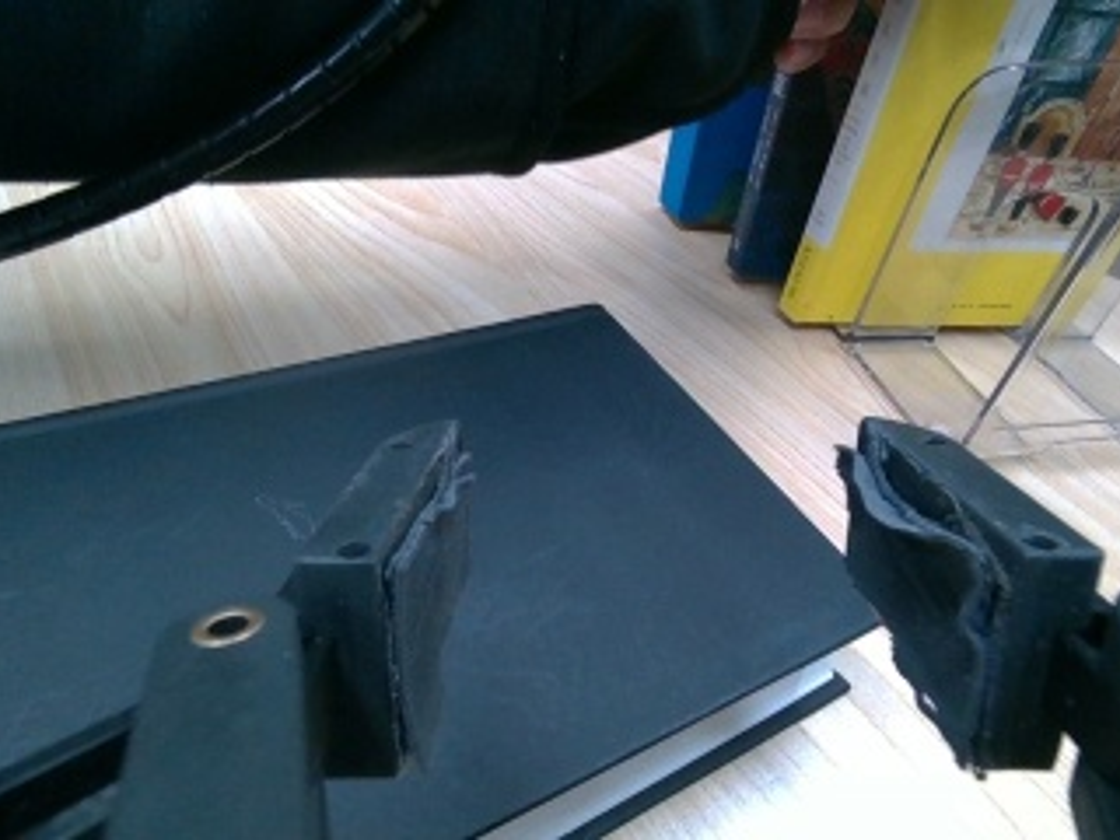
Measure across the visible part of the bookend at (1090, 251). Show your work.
Physical span: about 14.8 cm
Opposite edges: (1090, 68), (1090, 439)
Apparent span = 439 - 68 = 371 px
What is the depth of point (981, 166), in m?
0.30
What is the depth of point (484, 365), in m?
0.24
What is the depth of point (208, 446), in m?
0.19
